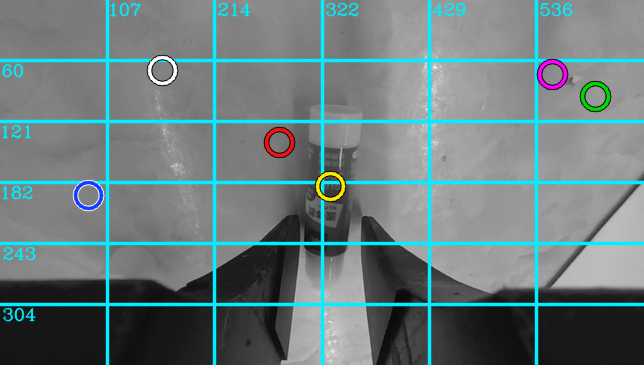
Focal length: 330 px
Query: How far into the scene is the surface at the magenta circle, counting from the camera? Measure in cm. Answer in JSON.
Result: {"estimate_cm": 13.7}
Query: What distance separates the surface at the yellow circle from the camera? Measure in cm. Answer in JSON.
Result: {"estimate_cm": 12.7}
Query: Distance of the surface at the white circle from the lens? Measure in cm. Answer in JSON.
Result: {"estimate_cm": 12.0}
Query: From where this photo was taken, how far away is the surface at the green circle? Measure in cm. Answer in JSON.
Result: {"estimate_cm": 14.3}
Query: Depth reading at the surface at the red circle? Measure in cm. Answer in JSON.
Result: {"estimate_cm": 13.6}
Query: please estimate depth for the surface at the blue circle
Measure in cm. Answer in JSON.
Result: {"estimate_cm": 13.6}
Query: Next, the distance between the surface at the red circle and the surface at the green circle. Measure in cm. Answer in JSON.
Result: {"estimate_cm": 14.0}
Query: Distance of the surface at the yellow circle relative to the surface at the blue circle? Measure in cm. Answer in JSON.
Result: {"estimate_cm": 10.2}
